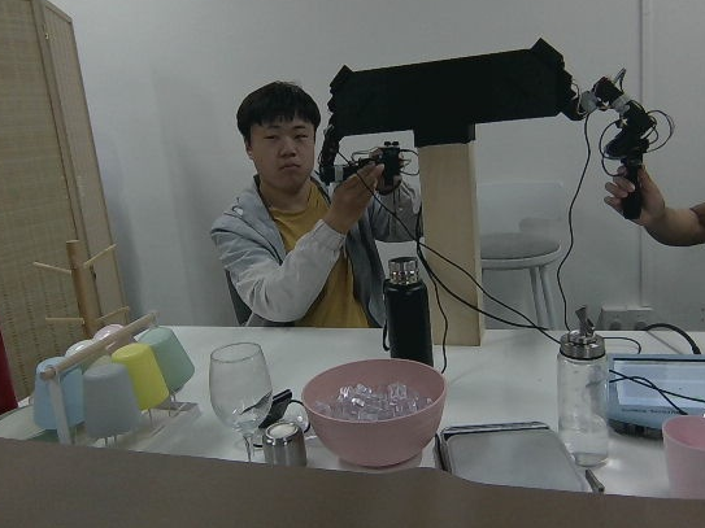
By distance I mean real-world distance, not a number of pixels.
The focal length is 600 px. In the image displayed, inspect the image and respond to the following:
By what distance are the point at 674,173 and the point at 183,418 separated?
1933mm

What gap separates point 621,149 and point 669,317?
1459 mm

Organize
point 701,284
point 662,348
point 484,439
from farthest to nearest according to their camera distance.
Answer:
point 701,284, point 662,348, point 484,439

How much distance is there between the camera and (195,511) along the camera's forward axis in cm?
57.6

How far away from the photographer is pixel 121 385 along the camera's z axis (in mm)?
791

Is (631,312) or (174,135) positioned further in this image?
(174,135)

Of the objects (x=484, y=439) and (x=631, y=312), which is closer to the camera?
(x=484, y=439)

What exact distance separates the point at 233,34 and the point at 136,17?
1.489ft

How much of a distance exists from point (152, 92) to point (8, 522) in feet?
7.56

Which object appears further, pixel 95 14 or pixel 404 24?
pixel 95 14

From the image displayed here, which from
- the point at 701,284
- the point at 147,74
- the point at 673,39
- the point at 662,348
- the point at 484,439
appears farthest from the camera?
the point at 147,74

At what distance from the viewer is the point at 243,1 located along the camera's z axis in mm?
2408

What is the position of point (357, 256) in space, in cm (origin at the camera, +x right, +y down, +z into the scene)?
(1.2, -1.9, 146.2)

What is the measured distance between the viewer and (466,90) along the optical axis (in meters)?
1.06

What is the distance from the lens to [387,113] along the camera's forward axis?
43.97 inches

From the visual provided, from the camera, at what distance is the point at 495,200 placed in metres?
2.31

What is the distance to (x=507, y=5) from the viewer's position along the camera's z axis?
217.8 centimetres

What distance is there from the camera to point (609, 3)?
6.867 ft

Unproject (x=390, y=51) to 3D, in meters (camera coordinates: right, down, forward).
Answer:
(0.145, -0.820, 2.314)

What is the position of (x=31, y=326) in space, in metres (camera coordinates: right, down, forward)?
(-0.961, 0.187, 1.787)

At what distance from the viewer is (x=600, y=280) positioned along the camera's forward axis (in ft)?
7.63

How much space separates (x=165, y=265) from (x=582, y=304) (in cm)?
180.3

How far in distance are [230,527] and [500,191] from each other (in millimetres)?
1941
